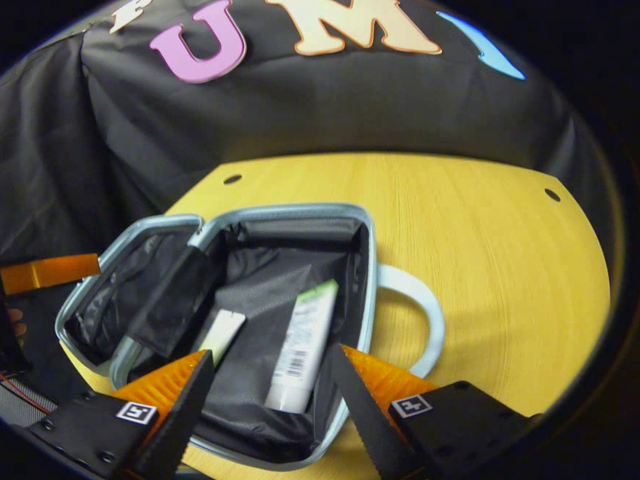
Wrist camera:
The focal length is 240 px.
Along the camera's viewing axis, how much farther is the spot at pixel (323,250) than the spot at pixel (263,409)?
0.163 m

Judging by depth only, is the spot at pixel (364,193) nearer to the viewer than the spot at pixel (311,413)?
no

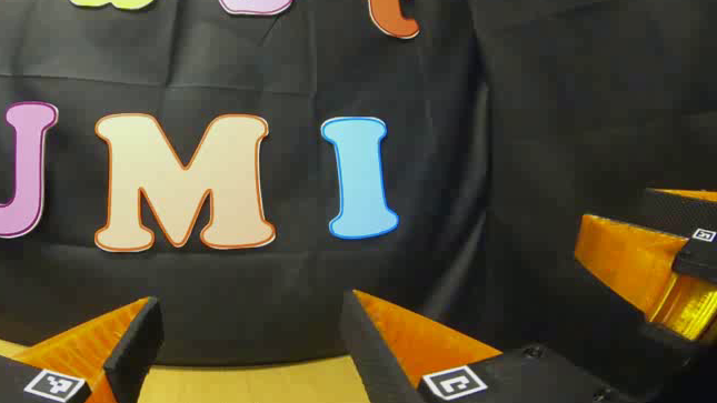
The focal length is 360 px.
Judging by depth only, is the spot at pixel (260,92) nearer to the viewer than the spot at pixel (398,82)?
yes

